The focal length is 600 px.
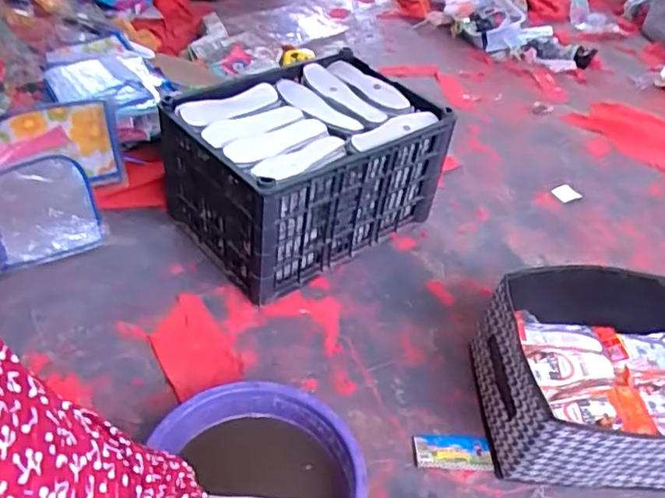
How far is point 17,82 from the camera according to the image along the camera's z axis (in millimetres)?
1551

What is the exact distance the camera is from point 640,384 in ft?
3.43

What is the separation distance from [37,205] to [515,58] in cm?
158.7

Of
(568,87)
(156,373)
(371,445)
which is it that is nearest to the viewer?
(371,445)

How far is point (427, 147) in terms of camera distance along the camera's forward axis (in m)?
1.23

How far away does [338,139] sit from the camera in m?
1.16

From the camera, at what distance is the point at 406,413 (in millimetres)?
1016

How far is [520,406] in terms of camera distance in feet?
2.92

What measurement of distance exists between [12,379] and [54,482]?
4.7cm

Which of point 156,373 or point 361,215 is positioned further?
point 361,215

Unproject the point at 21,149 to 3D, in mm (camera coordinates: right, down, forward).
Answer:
(-720, -230, 1394)

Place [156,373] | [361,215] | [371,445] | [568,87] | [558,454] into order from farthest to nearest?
[568,87], [361,215], [156,373], [371,445], [558,454]

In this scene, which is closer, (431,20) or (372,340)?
(372,340)

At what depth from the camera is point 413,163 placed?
4.047 ft

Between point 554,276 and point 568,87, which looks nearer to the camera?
point 554,276

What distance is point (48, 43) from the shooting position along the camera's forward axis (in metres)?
1.70

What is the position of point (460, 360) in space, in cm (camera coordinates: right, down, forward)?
(23.5, 20.5, 110.7)

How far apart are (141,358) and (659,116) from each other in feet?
5.76

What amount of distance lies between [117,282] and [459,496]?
0.77m

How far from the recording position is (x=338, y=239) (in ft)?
4.05

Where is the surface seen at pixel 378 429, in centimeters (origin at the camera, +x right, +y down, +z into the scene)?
(7.5, 29.7, 98.7)

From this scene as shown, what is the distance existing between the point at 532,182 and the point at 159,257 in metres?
0.95

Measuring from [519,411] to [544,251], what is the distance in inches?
22.26
